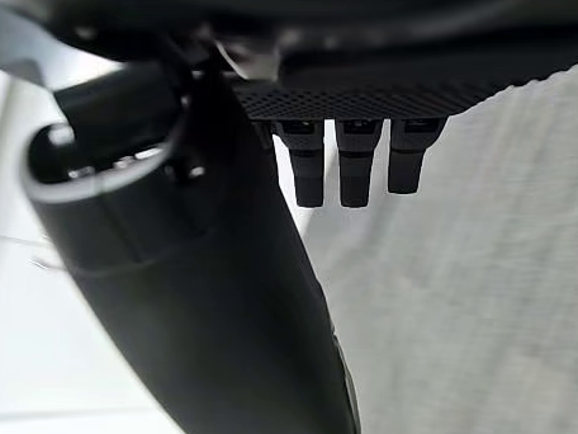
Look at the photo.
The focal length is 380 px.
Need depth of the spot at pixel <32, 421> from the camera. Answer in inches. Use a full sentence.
The spot at pixel <32, 421> lies at roughly 36.4 inches from the camera.
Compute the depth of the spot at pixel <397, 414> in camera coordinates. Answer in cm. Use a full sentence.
The spot at pixel <397, 414> has a depth from the camera of 74.0 centimeters.
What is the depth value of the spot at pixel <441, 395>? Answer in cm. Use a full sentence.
Along the camera's viewing axis, the spot at pixel <441, 395> is 67.2 centimeters out.
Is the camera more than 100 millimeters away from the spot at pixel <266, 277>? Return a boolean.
false
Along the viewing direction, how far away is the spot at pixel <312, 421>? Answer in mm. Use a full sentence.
The z-distance from the camera to the spot at pixel <312, 421> is 70 millimeters.
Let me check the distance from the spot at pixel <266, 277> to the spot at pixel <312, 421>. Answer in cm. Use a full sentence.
As the crow flies, the spot at pixel <266, 277> to the spot at pixel <312, 421> is 3.2 centimeters.
